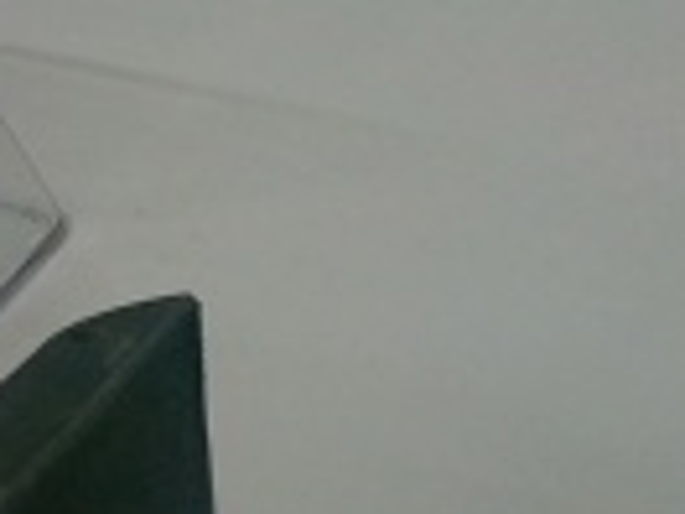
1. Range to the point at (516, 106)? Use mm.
242 millimeters
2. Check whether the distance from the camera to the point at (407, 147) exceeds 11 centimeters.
yes
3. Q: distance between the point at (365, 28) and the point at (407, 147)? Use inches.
1.9 inches
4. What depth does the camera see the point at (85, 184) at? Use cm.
26.4 centimeters
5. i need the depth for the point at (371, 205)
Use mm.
233 millimeters
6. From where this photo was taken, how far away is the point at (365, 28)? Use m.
0.277 meters
